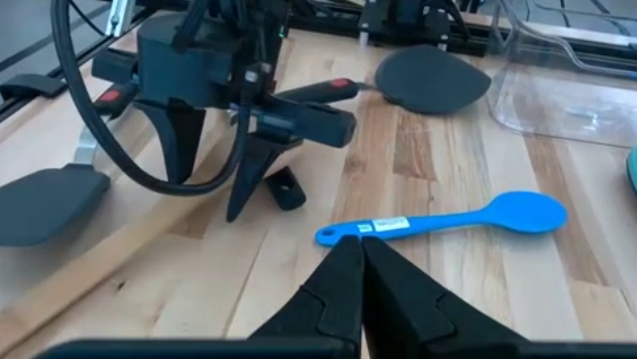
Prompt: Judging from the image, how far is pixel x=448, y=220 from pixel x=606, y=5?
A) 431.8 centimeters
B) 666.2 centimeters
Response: A

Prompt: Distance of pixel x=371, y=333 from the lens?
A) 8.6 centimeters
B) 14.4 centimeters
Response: A

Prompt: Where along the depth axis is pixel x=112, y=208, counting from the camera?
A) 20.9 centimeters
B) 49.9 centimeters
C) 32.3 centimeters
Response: C

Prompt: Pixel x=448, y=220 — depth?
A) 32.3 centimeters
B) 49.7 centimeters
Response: A

